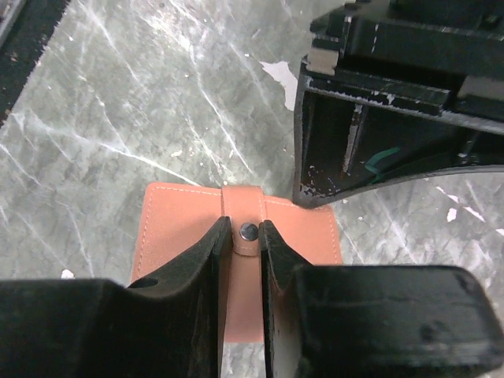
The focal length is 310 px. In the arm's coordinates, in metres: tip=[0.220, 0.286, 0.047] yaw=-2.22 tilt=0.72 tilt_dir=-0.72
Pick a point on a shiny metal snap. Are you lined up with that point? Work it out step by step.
Shiny metal snap: pixel (249, 231)
Going straight down, the gripper lands at: (251, 219)
Error right in the image ≈ -0.001 m
Error up in the image ≈ -0.006 m
Image right, in the arm's axes = (cos(yaw), sin(yaw)) = (cos(-2.22), sin(-2.22)) = (-0.605, -0.797)
Image up, in the arm's axes = (-sin(yaw), cos(yaw)) = (0.797, -0.605)
Move = error right × image right + error up × image up = -0.001 × (-0.605, -0.797) + (-0.006) × (0.797, -0.605) = (-0.004, 0.004) m
Goal = tip + move = (0.220, 0.286) + (-0.004, 0.004) = (0.216, 0.290) m
Distance to move = √((-0.004)² + 0.004²) = 0.006 m
Lined up (within 0.02 m)? 0.006 < 0.02, so yes
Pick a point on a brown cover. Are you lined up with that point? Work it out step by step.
Brown cover: pixel (179, 213)
Going straight down, the gripper lands at: (251, 219)
Error right in the image ≈ -0.036 m
Error up in the image ≈ 0.003 m
Image right, in the arm's axes = (cos(yaw), sin(yaw)) = (cos(-2.22), sin(-2.22)) = (-0.605, -0.797)
Image up, in the arm's axes = (-sin(yaw), cos(yaw)) = (0.797, -0.605)
Move = error right × image right + error up × image up = -0.036 × (-0.605, -0.797) + 0.003 × (0.797, -0.605) = (0.024, 0.027) m
Goal = tip + move = (0.220, 0.286) + (0.024, 0.027) = (0.244, 0.313) m
Distance to move = √(0.024² + 0.027²) = 0.036 m
Lined up (within 0.02 m)? 0.036 ≥ 0.02, so no
